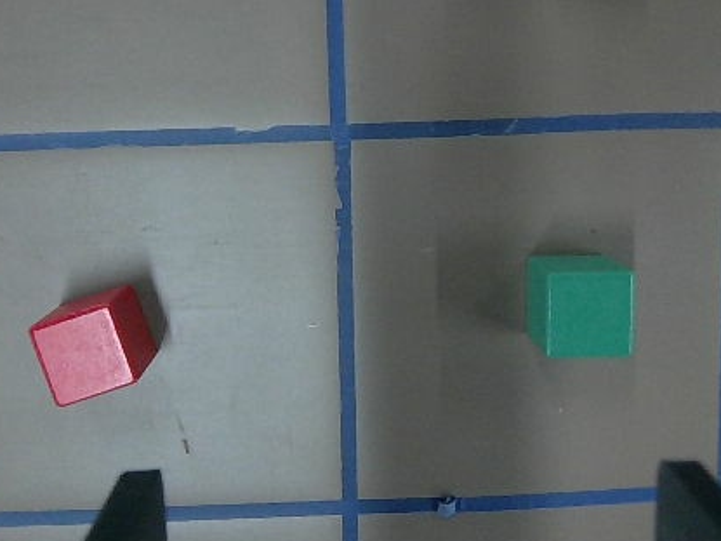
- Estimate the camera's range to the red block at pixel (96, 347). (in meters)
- 0.443 meters
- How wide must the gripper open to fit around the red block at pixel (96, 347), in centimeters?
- 6.5 centimeters
